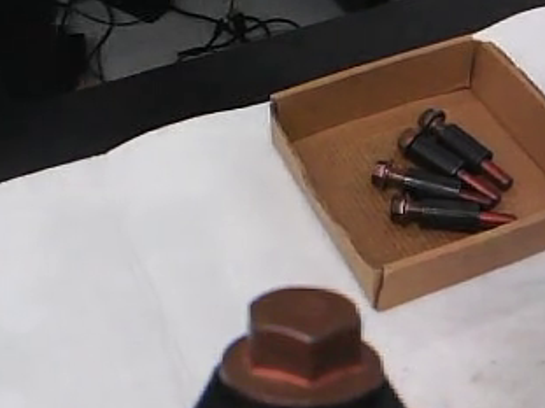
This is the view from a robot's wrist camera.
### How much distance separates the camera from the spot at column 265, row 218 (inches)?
Looks like 20.9in.

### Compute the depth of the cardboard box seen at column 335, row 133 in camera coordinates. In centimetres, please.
It's about 57.7cm away.

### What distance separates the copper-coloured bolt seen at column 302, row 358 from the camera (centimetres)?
About 10.0cm.

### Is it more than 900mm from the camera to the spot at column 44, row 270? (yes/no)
No

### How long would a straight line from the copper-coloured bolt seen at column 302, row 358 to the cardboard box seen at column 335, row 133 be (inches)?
roughly 19.0in

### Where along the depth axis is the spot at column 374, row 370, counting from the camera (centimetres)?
11.0cm from the camera.

